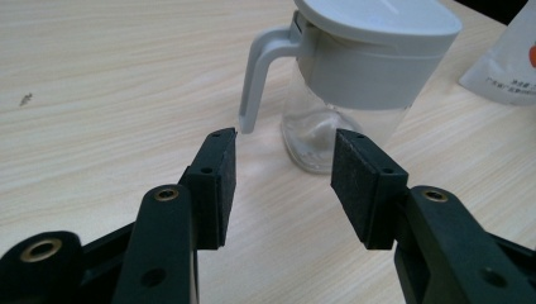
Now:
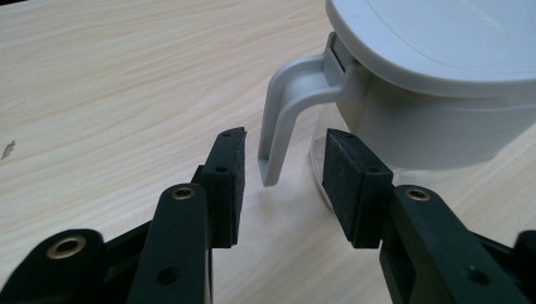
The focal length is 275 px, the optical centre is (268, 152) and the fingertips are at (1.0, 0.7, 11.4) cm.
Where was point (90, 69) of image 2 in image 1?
[101, 48]
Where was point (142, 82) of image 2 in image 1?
[146, 62]
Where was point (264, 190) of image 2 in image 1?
[241, 137]
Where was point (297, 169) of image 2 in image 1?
[270, 133]
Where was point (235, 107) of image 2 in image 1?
[224, 86]
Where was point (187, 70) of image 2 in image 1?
[186, 57]
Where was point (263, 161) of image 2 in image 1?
[242, 117]
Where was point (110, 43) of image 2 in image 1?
[119, 31]
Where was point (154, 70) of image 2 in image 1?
[157, 54]
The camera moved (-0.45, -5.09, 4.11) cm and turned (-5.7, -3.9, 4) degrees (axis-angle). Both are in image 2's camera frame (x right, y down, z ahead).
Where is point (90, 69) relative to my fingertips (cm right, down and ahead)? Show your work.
Same point in image 1: (101, 48)
Lens distortion: small
Without the rotation = (101, 48) rotated by (5.7, 3.9, -4) degrees = (112, 32)
Shift in y = 32 - 69 = -37 px
Pixels from centre = 32 - 152 = -120 px
Depth = (focal length * move down - pixels from centre * move ahead) / shift = (275 * (-5.09) - (-120) * 4.11) / (-37) = (-1399.75 - (-493.2)) / (-37) = -906.55 / (-37) = 24.5 cm
Right of the camera ≈ -16.0 cm
Down from the camera ≈ -7.5 cm
Offset = (right, down, depth) - fingertips = (-16.0, -7.5, 24.5) - (1.0, 0.7, 11.4) = (-17.0, -8.2, 13.1) cm
Between the fingers? no
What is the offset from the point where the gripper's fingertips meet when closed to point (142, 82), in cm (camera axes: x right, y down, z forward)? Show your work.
Same point in image 1: (146, 62)
Lens distortion: small
Without the rotation = (146, 62) rotated by (5.7, 3.9, -4) degrees = (157, 42)
Shift in y = 42 - 82 = -40 px
Pixels from centre = 42 - 152 = -110 px
Depth = (focal length * move down - pixels from centre * move ahead) / shift = (275 * (-5.09) - (-110) * 4.11) / (-40) = (-1399.75 - (-452.1)) / (-40) = -947.65 / (-40) = 23.7 cm
Right of the camera = (x - centre x) * depth / focal length = (142 - 268) * 23.7 / 275 = -10.9 cm
Down from the camera = (y - centre y) * depth / focal length = (82 - 152) * 23.7 / 275 = -6.0 cm
Offset = (right, down, depth) - fingertips = (-10.9, -6.0, 23.7) - (1.0, 0.7, 11.4) = (-11.9, -6.7, 12.3) cm
Between the fingers? no
